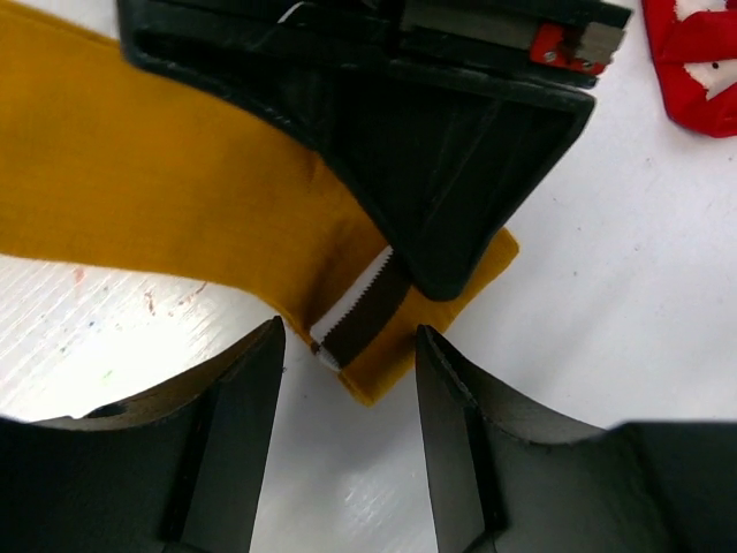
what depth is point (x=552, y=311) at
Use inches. 7.4
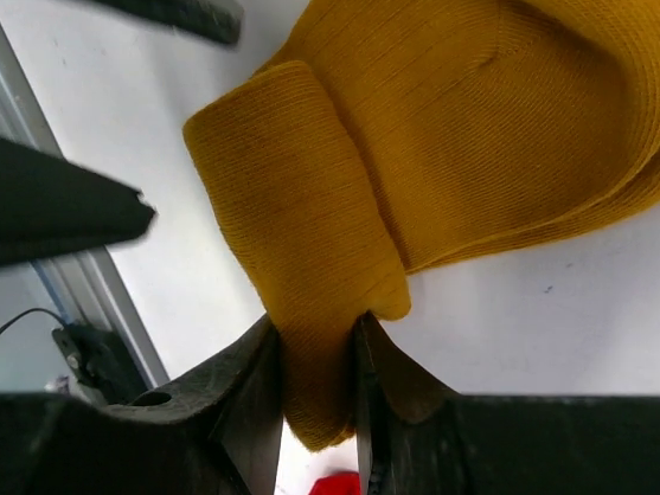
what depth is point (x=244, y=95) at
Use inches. 4.5
